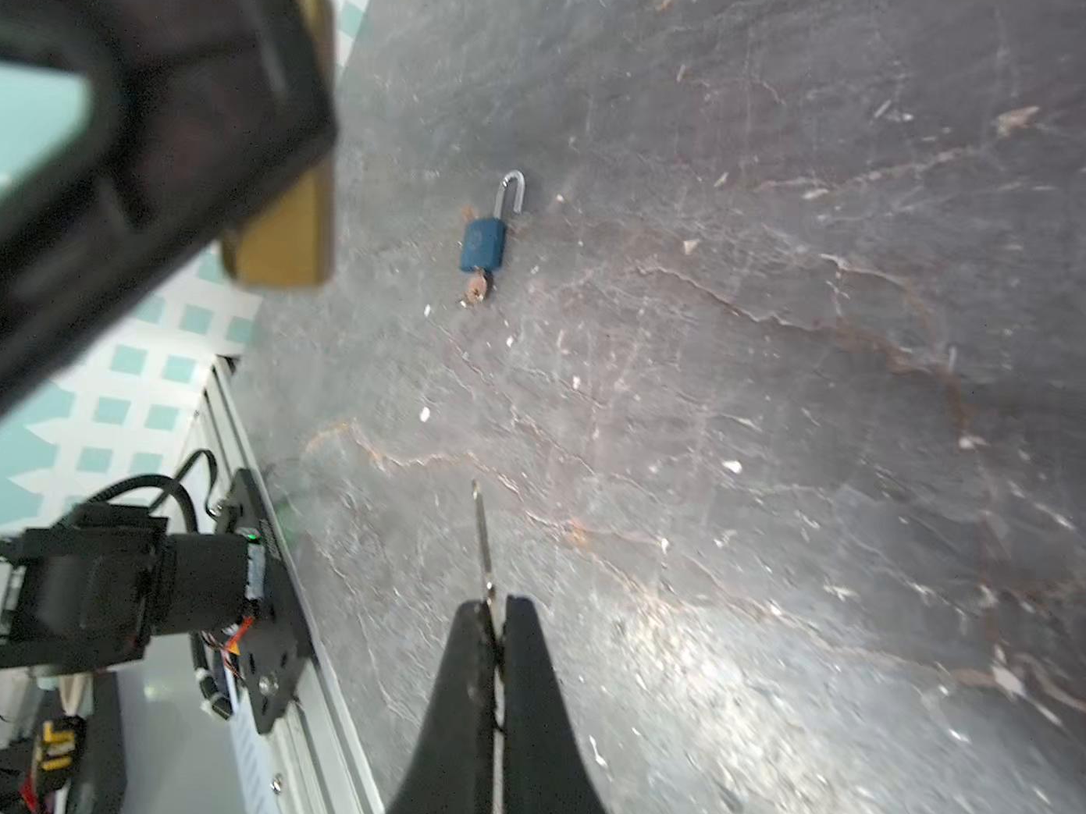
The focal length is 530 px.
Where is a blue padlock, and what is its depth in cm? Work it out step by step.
Position in the image: (482, 247)
Opposite edges: (473, 271), (511, 170)
Size in the image = √((511 - 473)² + (271 - 170)²) = 108 px
Real size ≈ 5.5 cm
Depth = focal length × real size / size in the image = 530 × 5.5 / 108 = 27.0 cm
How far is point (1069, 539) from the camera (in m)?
0.114
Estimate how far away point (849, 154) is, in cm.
16.3
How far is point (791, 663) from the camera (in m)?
0.145
